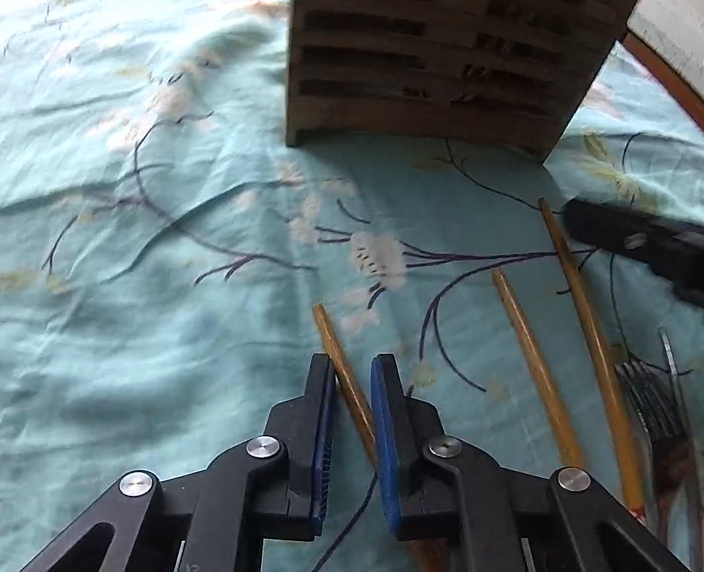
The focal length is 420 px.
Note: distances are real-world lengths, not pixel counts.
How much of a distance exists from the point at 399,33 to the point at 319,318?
0.395ft

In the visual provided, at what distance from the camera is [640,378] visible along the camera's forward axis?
6.57 inches

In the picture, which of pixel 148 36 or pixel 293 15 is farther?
pixel 148 36

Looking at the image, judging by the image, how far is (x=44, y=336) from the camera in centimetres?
13.0

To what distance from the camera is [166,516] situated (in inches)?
2.56

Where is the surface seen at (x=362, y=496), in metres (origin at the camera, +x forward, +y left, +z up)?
(0.127, -0.003, -0.069)

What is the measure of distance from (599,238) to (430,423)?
0.400ft

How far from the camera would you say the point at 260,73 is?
21.3cm

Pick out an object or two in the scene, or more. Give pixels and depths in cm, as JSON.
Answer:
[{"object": "wooden rack", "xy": [451, 23], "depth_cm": 15.1}, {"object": "chopstick", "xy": [347, 394], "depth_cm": 14.3}]

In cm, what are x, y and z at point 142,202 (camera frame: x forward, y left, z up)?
(16.5, 9.0, 3.5)

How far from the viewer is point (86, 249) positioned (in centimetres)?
15.0

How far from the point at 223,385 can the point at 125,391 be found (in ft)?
0.115

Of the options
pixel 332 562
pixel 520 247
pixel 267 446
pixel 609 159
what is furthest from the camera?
pixel 609 159

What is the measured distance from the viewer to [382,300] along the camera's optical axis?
164 millimetres

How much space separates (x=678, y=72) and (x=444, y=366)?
1.630ft

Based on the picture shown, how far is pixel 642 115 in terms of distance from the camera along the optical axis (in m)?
0.278

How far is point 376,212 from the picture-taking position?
18.4 cm

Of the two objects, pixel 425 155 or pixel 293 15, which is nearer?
pixel 293 15
